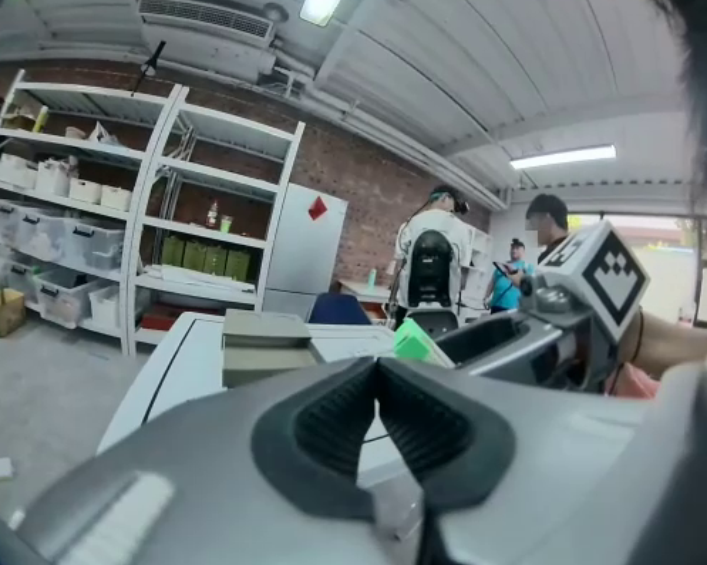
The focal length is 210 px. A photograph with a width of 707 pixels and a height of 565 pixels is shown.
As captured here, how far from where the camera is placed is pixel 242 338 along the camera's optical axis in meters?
0.54

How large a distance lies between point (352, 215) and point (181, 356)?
230.6 cm

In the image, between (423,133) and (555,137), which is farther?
(423,133)

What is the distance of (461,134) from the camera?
2.19 metres

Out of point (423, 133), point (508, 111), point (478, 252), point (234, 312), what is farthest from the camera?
point (478, 252)

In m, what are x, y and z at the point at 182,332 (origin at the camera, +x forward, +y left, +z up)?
(0.514, 0.468, -0.149)

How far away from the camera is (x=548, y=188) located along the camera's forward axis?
8.667ft

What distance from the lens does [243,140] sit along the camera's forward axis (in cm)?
155.4

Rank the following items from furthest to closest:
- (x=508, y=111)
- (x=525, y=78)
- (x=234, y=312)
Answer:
(x=508, y=111)
(x=525, y=78)
(x=234, y=312)

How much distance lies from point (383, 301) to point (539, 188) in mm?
3547

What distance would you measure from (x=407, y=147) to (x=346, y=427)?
2.81 m

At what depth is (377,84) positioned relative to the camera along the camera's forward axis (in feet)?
5.50

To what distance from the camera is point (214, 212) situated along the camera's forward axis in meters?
1.40

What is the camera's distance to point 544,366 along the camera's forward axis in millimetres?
112

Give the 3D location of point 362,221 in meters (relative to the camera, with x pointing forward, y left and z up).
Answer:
(2.551, -0.101, 0.749)

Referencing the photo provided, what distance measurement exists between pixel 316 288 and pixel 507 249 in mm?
3618

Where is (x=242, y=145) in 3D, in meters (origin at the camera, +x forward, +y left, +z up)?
(1.707, 1.101, 1.280)

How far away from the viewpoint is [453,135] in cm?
226.7

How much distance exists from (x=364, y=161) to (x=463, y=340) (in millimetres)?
2669

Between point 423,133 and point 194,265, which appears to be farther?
point 423,133

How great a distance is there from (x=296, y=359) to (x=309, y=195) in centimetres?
138.8

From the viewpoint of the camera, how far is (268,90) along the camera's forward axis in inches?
62.33
